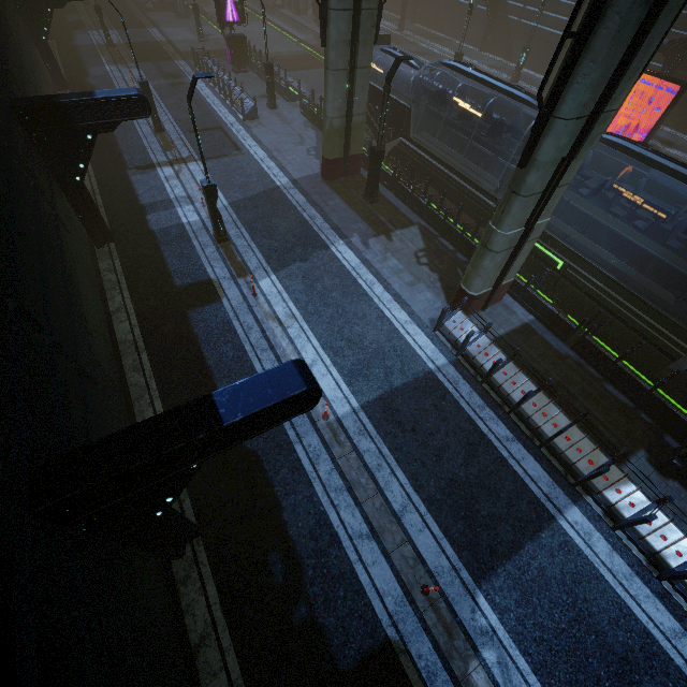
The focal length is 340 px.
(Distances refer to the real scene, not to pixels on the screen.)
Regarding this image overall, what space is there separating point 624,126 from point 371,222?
24816 millimetres

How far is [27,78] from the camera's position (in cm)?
1400

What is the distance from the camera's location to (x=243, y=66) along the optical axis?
26844 millimetres

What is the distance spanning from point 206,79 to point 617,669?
35.9 metres

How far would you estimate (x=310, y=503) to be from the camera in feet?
28.1

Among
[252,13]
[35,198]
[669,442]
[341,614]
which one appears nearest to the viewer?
[341,614]

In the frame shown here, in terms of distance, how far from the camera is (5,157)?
8.00 meters

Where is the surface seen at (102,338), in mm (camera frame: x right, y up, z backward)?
(-7153, 143, -10195)

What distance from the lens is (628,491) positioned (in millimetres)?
8711

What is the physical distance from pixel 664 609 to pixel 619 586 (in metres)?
0.96

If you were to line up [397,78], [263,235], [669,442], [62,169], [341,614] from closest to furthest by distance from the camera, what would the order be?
[341,614] → [669,442] → [62,169] → [263,235] → [397,78]

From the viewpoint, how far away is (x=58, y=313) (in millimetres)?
6980

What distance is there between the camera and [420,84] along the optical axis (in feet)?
58.9

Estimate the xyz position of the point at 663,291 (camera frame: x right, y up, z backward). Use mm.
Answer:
(9911, 1610, -10625)

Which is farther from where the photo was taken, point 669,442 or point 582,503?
point 669,442

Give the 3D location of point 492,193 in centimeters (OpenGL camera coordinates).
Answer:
(618, 623, -1429)

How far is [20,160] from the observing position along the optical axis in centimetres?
881

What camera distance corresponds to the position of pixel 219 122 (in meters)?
21.4

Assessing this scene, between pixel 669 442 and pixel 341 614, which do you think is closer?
pixel 341 614

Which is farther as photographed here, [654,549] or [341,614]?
[654,549]

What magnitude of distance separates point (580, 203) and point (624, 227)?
63.6 inches

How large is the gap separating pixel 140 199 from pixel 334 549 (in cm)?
1671

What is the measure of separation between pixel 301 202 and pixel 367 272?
18.7 feet
